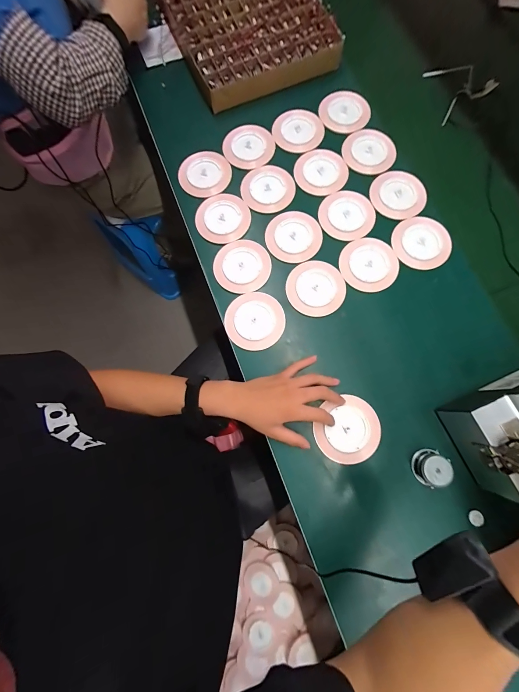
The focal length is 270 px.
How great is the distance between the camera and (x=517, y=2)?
0.610m

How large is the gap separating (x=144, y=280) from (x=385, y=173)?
3.277 ft

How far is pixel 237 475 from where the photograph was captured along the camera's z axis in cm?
58.5

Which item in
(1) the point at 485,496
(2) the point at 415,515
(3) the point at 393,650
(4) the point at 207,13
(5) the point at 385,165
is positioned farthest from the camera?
(4) the point at 207,13

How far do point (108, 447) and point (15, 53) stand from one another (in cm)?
63.1

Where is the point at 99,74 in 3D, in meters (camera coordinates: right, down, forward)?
(-0.293, -0.496, 0.498)

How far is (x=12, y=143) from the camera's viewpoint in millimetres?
657

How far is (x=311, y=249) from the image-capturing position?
1.607ft

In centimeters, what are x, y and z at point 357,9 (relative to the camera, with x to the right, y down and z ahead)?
(30.4, -104.4, 84.7)

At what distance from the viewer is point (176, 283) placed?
121.5 centimetres

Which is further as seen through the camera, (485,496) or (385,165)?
(385,165)

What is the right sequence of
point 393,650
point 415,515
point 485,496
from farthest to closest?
point 415,515 → point 485,496 → point 393,650

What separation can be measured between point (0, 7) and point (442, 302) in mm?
829

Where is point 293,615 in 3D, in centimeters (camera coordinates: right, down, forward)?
(8.9, 69.9, 70.8)

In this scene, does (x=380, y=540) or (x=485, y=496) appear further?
(x=380, y=540)

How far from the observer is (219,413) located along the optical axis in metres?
0.406

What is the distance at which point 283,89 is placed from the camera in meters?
0.563

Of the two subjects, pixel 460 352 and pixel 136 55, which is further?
pixel 136 55

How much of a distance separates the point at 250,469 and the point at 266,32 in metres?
0.910

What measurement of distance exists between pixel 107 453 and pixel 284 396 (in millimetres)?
230

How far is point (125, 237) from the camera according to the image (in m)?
0.938

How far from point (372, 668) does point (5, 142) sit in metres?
1.100

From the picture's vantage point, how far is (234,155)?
1.768 ft
